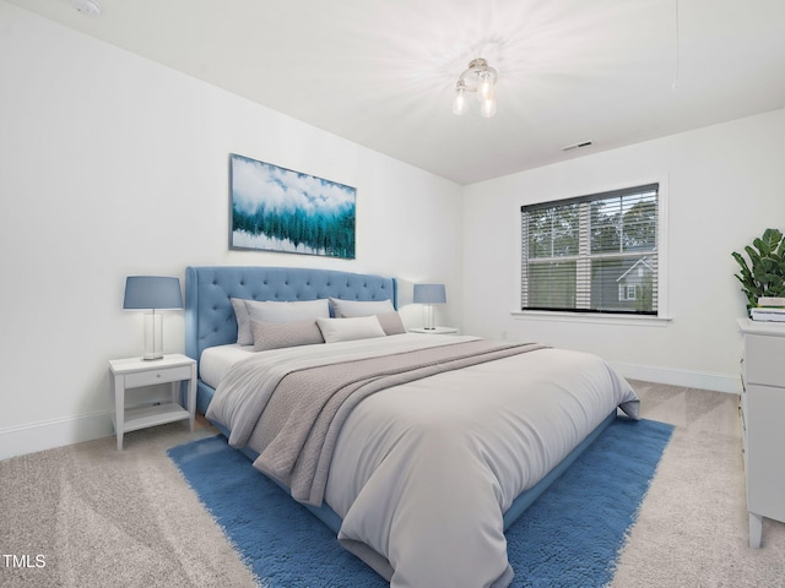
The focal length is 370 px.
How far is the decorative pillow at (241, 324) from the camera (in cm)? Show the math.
Edges: (238, 298), (245, 345)
Actual size ≈ 38.2 cm
Size in the image = √((245 − 238)² + (345 − 298)²) = 48 px
Distance from the camera = focal length × actual size / size in the image = 370 × 38.2 / 48 = 294.5 cm
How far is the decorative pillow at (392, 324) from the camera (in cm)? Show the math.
Edges: (376, 315), (406, 331)
Actual size ≈ 33.4 cm
Size in the image = √((406 − 376)² + (331 − 315)²) = 34 px
Distance from the camera = focal length × actual size / size in the image = 370 × 33.4 / 34 = 363.5 cm
